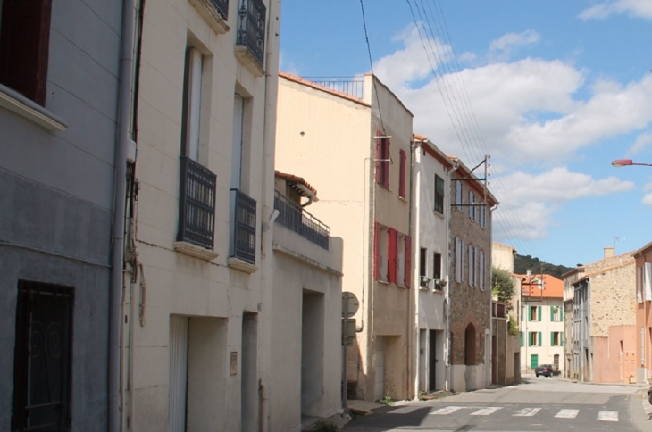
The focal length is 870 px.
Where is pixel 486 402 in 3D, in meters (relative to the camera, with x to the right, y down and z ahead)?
(4.83, 5.61, 26.30)

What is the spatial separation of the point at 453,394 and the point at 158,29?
2450 cm

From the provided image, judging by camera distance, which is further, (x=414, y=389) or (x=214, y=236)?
(x=414, y=389)

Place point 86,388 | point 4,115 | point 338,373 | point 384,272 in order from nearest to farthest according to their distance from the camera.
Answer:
point 4,115 → point 86,388 → point 338,373 → point 384,272

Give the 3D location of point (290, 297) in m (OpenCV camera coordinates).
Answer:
(-0.61, 1.41, 15.06)

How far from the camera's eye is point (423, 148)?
3020 centimetres

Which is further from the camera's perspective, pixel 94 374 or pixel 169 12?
pixel 169 12

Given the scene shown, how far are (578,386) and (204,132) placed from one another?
37182 millimetres

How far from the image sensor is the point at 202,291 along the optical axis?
1051cm

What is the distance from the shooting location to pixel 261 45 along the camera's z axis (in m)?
12.8

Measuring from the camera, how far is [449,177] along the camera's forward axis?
34.1 metres

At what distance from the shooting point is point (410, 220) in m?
29.2

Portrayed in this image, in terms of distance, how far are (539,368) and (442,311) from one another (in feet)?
158

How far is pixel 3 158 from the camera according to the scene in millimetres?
5895

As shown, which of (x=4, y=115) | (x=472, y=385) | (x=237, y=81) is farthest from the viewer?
(x=472, y=385)

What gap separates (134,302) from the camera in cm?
845

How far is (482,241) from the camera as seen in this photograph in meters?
41.3

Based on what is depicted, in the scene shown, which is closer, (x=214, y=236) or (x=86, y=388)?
(x=86, y=388)

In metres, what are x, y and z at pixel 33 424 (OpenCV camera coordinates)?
(-2.19, 1.56, 6.54)

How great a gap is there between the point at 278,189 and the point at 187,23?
20.8 feet

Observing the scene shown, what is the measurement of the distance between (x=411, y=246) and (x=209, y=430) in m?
18.7

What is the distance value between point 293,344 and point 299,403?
3.71 feet

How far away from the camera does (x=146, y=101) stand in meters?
8.76
